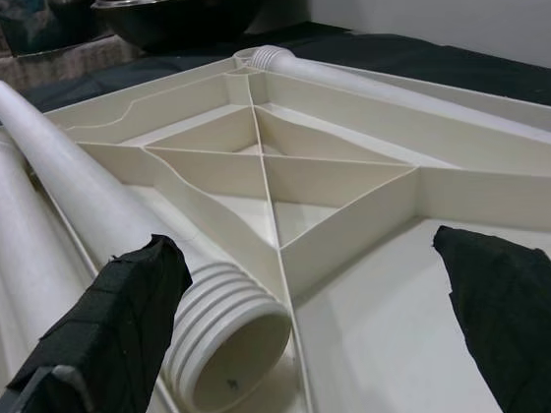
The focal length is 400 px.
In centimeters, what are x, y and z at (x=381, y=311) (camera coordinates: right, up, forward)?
(4.9, -4.9, 18.4)

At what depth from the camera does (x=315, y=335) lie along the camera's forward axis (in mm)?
176

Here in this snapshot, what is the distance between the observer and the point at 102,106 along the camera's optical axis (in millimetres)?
401

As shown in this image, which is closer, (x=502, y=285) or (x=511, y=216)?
(x=502, y=285)

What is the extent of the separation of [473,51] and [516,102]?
0.302 metres

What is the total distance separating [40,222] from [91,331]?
0.192 meters

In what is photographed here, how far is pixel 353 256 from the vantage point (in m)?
0.216

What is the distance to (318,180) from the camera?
0.816 feet

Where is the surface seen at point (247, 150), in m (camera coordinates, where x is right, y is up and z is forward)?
(-0.023, 0.046, 0.332)

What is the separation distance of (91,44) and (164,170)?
0.743m

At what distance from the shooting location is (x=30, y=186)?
266mm

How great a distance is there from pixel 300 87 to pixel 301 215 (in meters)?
0.192

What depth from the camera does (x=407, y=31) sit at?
0.602 metres

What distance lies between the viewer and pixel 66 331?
0.062 m

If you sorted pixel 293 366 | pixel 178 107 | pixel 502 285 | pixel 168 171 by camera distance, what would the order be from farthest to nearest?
pixel 178 107, pixel 168 171, pixel 293 366, pixel 502 285

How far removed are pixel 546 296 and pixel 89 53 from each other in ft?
3.222

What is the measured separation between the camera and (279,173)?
0.255 metres

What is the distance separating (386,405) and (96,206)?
0.524 feet

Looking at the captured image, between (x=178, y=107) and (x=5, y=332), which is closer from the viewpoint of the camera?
(x=5, y=332)

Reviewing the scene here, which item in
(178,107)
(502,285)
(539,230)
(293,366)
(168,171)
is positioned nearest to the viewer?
(502,285)

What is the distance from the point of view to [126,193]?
21.2 centimetres

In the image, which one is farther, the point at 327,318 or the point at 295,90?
the point at 295,90

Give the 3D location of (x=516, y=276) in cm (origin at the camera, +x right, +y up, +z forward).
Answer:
(4.3, -1.3, 7.0)
